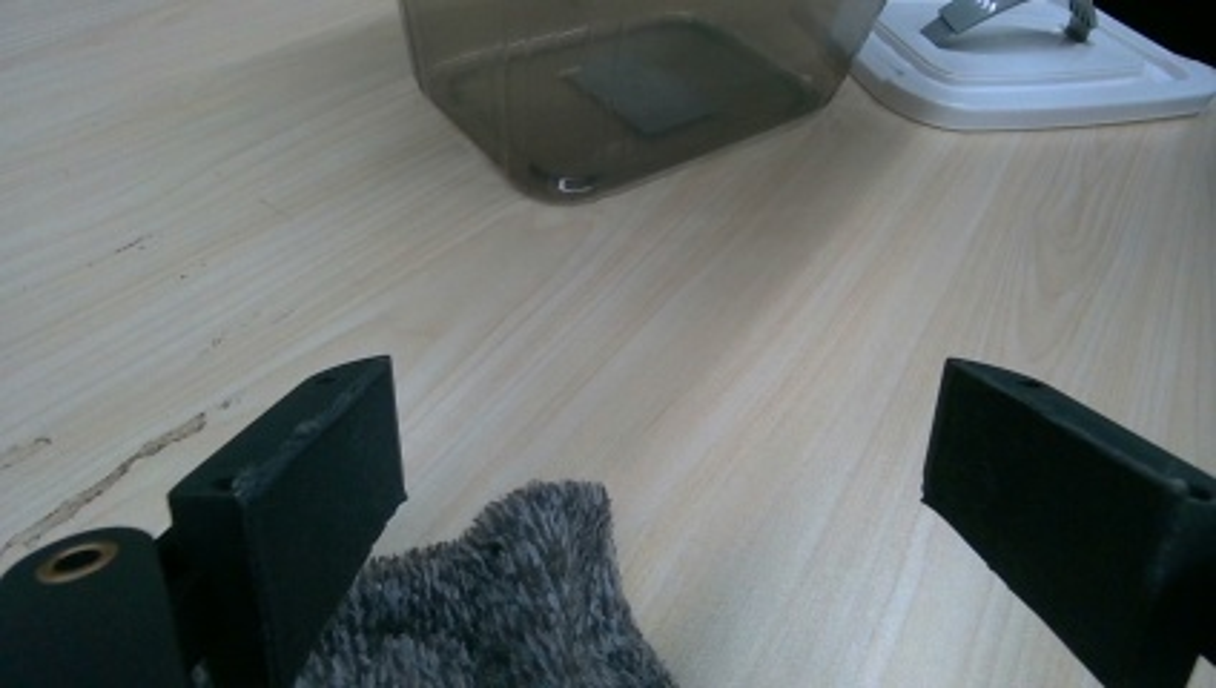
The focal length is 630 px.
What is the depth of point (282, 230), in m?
0.228
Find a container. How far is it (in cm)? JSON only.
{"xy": [597, 90], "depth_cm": 21.7}
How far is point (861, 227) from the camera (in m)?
0.270
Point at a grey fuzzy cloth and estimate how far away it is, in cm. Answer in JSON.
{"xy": [491, 609], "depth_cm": 12.9}
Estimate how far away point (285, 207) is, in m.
0.236
